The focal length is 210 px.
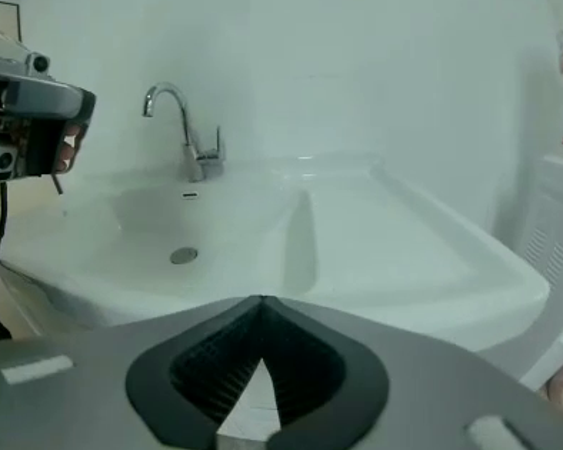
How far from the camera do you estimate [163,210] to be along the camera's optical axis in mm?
503

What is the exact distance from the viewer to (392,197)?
0.49 metres

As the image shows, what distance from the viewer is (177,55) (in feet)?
1.52

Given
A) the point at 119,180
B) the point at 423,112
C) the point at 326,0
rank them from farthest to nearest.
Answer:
the point at 119,180
the point at 423,112
the point at 326,0

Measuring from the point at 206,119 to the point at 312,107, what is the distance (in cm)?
30.3

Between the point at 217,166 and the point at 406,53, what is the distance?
61.9 cm

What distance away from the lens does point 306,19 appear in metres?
0.41

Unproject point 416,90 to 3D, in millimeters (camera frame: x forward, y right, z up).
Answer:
(473, 379, 352)

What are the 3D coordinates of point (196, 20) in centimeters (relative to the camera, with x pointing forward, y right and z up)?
(41.5, -23.3, 56.4)

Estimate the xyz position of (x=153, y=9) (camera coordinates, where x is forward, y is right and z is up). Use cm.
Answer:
(38.9, -38.1, 63.6)

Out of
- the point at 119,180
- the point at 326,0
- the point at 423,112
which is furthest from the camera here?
the point at 119,180

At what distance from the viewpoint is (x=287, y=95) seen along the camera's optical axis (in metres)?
0.51

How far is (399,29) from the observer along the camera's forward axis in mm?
399

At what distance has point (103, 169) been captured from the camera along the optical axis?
646 mm

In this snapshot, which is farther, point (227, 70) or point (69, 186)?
point (69, 186)

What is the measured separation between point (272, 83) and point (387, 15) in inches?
14.83

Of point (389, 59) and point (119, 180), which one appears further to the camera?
point (119, 180)

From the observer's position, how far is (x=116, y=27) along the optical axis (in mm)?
407

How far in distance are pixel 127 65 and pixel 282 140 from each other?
56.4 cm

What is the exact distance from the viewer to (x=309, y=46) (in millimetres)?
445

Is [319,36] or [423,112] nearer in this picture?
[319,36]

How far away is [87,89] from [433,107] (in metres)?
1.14

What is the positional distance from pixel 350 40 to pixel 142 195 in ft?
2.34
